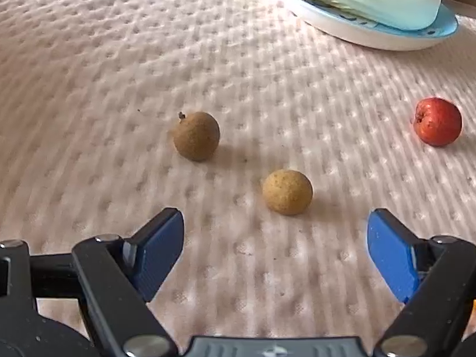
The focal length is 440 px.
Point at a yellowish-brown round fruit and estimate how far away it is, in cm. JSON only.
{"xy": [289, 191], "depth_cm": 21.1}
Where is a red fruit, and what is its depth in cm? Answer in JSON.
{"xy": [438, 119], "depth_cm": 27.7}
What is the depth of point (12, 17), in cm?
31.9
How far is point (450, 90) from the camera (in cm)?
36.7
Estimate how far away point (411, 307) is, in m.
0.071
